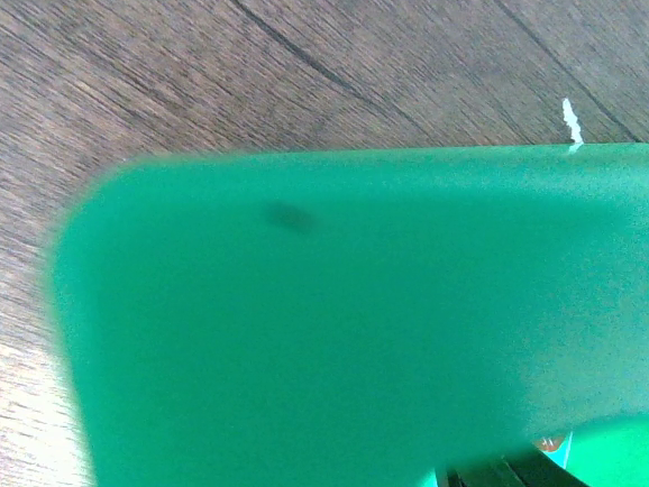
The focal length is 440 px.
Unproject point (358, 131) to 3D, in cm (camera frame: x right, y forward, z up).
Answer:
(0.7, 9.2, 2.3)

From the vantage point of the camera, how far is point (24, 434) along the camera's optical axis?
0.093 meters

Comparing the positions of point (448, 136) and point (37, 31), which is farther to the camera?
point (448, 136)

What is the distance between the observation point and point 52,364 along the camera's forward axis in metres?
0.090

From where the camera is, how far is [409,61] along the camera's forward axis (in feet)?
0.295

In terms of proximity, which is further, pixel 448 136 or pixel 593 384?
pixel 593 384

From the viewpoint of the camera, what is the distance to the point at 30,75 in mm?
74

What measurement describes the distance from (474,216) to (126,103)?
0.246ft

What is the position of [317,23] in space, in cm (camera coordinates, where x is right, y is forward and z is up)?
(-0.1, 8.3, 4.2)

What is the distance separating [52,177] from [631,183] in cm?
13.1

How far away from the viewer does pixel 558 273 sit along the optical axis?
11.1 centimetres

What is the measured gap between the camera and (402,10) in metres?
0.087

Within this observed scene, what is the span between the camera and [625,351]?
0.396 ft

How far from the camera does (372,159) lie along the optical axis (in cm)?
9.5

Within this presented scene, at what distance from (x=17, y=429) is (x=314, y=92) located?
3.65 inches

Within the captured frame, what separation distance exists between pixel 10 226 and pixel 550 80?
11.6 centimetres

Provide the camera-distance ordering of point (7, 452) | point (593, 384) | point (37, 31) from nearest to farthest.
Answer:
point (37, 31)
point (7, 452)
point (593, 384)

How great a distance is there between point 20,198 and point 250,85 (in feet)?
0.151

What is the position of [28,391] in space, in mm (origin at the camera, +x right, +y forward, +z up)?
(-61, 90, -30)

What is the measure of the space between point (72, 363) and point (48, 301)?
15 millimetres

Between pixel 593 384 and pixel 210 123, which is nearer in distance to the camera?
pixel 210 123

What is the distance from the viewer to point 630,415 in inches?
4.96

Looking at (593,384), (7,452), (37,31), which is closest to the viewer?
(37,31)
